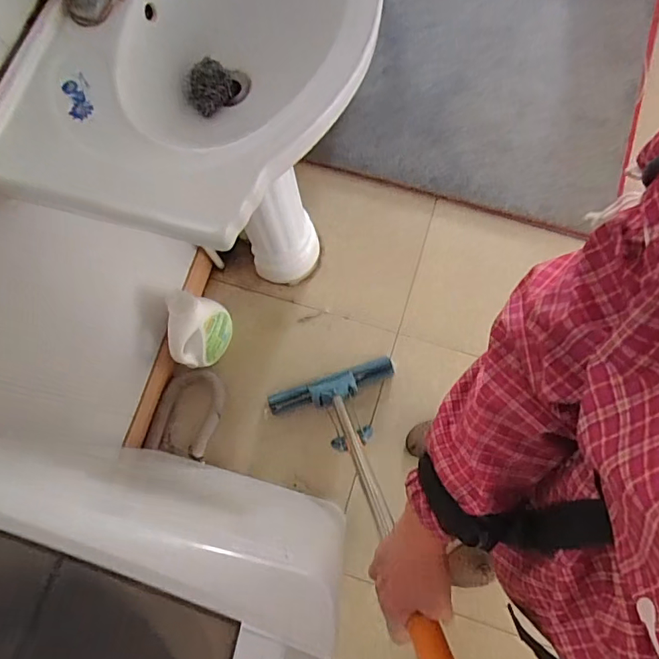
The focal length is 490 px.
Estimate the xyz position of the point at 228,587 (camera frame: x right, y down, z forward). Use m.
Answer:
(-0.083, 0.211, 0.398)

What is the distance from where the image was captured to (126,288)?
1.183 meters

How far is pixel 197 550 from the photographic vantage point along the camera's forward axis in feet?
1.360

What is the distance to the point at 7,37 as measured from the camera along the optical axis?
595mm

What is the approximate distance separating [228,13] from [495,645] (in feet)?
4.771

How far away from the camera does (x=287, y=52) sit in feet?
3.172

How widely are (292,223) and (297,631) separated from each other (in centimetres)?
99.8

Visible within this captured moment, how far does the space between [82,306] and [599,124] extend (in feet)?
5.108

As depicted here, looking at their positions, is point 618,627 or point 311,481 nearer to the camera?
point 618,627

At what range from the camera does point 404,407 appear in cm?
128.0

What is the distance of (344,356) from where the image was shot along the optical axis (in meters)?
1.345

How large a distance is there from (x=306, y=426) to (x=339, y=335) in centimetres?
26.1

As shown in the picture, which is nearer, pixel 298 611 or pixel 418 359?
pixel 298 611

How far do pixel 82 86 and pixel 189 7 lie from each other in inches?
14.73

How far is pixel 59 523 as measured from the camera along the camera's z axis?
0.404m

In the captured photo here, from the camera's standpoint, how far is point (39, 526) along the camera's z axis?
0.394 meters

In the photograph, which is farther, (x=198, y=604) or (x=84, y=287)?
(x=84, y=287)

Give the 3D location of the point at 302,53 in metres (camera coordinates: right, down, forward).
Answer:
(-0.054, -0.554, 0.975)

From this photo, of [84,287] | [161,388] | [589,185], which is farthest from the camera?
[589,185]

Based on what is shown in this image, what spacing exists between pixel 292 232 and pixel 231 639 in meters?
0.995

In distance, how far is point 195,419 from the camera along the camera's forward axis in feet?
4.139

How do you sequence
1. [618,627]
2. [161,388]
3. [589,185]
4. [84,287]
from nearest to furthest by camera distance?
1. [618,627]
2. [84,287]
3. [161,388]
4. [589,185]

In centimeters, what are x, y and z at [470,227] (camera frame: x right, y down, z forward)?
(41.6, -30.1, 143.3)
